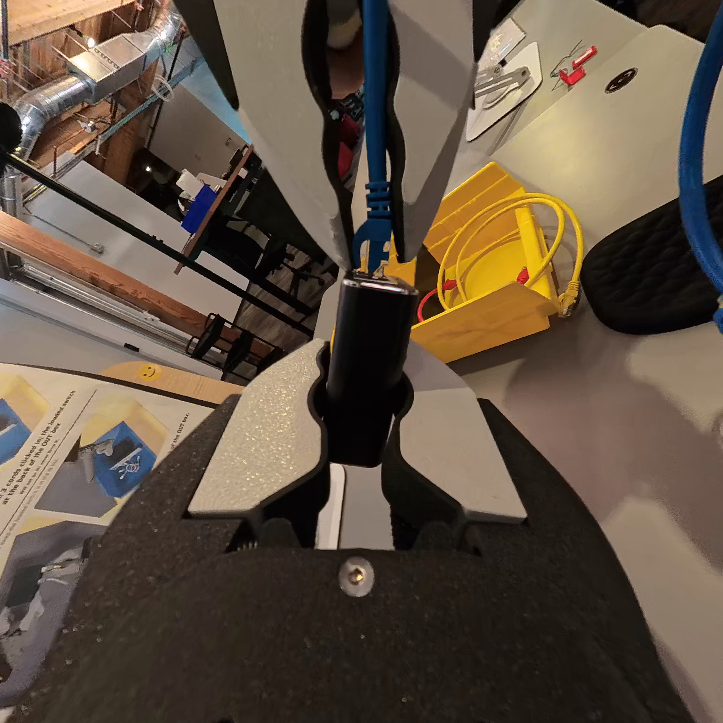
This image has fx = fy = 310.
**Question:** Can you tell how far the point at (x=369, y=445) is from the camera?
**Answer:** ~9.6 cm

**Question:** Can you tell how far the point at (x=142, y=657) is from the camera?
**Answer:** ~4.1 cm

**Question:** Can you tell how far the point at (x=109, y=487) is from the camera?
**Answer:** ~32.0 cm

**Question:** Can you tell how far the point at (x=401, y=381) is from the camera?
**Answer:** ~10.1 cm

**Question:** Can you tell how far the point at (x=693, y=589) is from the camera?
**Answer:** ~19.0 cm

**Question:** Can you tell how far the point at (x=714, y=485) is from the camera?
**Answer:** ~20.3 cm

**Question:** Find the distance between the point at (x=640, y=637) and the camera.
**Answer:** ~4.7 cm

